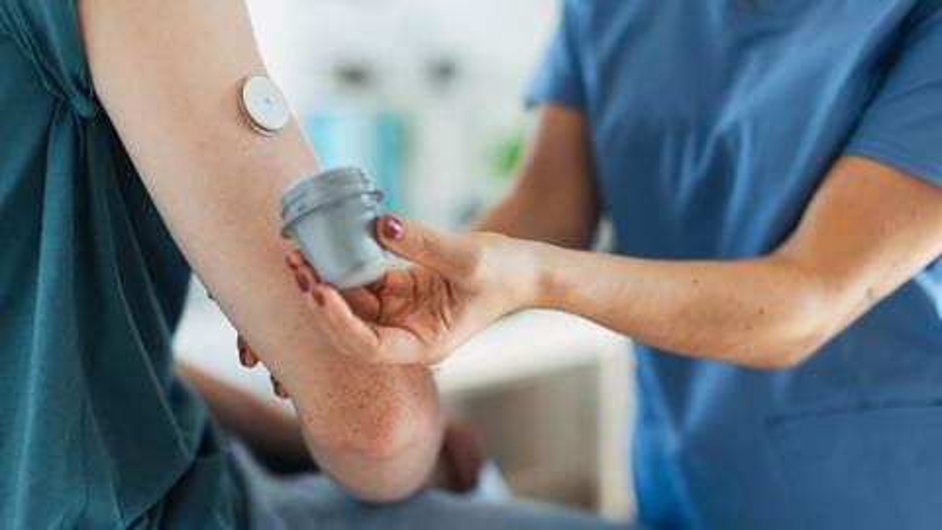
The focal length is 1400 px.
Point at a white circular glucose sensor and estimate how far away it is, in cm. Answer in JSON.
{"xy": [263, 105], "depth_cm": 79.4}
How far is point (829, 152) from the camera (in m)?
0.97
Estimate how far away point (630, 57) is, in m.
1.14
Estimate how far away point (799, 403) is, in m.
1.03
